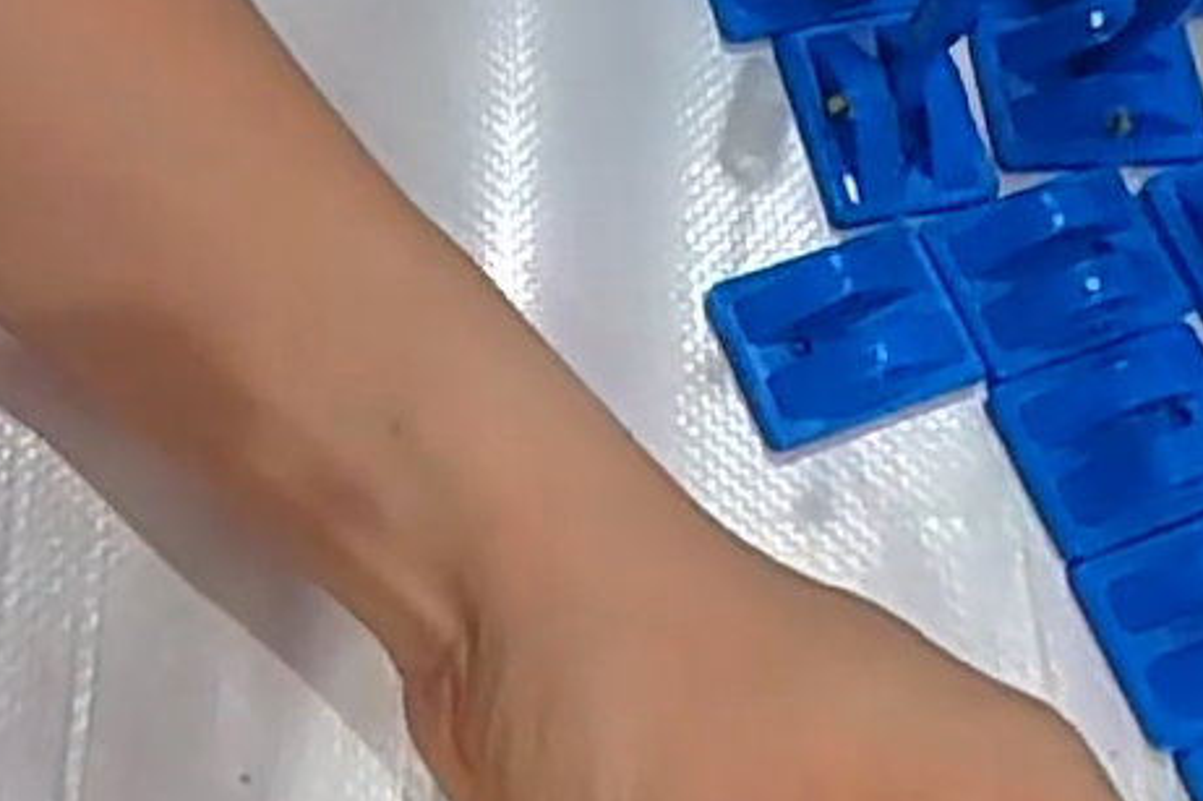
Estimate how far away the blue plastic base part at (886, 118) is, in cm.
33.3
